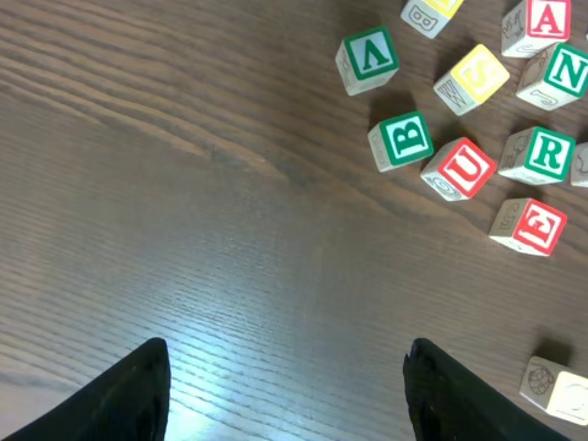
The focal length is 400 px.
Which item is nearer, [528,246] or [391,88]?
[528,246]

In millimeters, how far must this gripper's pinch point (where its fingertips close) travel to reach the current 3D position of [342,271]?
194

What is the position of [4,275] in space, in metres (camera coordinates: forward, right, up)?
(0.271, -0.203, -0.038)

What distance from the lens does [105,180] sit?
10.85 inches

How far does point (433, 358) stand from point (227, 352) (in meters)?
0.222

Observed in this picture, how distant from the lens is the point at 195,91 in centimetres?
28.0

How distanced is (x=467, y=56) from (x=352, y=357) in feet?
0.718

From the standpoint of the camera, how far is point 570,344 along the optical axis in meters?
0.296

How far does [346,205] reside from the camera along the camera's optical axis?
0.286 meters

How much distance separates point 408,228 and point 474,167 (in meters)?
0.060

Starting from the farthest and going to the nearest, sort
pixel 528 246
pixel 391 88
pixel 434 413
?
pixel 391 88 > pixel 528 246 > pixel 434 413

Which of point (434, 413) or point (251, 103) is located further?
point (251, 103)

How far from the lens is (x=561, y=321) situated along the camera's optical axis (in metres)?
0.296

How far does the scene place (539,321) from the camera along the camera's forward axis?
29.5 cm

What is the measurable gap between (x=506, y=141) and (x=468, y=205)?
0.055 meters

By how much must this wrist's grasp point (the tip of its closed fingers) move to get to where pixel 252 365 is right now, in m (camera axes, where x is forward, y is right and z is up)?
(0.186, -0.026, -0.069)

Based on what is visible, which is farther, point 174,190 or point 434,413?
point 174,190

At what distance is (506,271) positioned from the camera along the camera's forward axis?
0.962ft

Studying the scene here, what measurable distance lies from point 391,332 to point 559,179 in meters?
0.153

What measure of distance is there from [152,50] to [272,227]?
0.496 feet

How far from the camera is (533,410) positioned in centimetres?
29.3

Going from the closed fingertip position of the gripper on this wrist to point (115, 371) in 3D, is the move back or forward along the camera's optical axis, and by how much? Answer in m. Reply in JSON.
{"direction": "back", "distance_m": 0.021}

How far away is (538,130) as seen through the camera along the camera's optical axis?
0.868 ft

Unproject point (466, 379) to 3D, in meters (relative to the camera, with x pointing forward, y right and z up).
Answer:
(0.073, 0.031, -0.029)

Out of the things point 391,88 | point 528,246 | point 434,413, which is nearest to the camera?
point 434,413

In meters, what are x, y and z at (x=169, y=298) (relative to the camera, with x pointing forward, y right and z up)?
(0.278, -0.088, -0.055)

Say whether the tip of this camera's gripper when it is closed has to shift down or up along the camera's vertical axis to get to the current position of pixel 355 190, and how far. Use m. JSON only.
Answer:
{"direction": "up", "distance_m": 0.055}
